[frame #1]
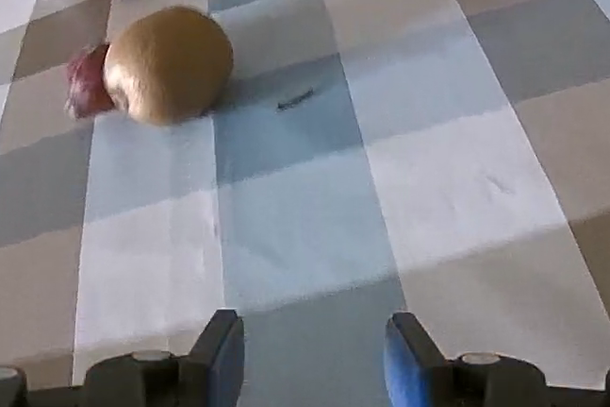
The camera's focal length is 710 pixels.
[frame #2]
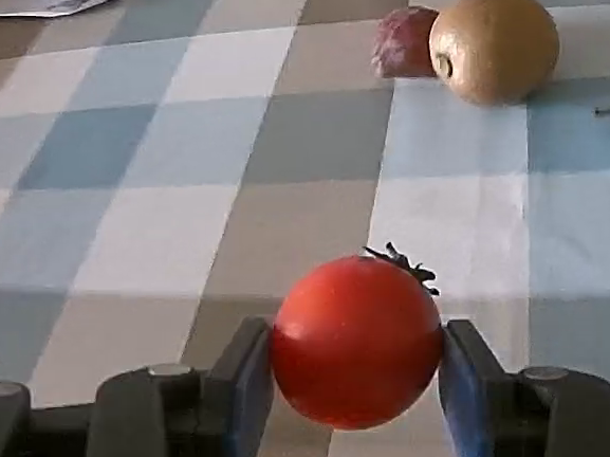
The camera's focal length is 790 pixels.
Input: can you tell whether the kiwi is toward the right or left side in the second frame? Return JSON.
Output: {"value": "right"}
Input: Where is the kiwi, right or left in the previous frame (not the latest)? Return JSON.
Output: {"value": "left"}
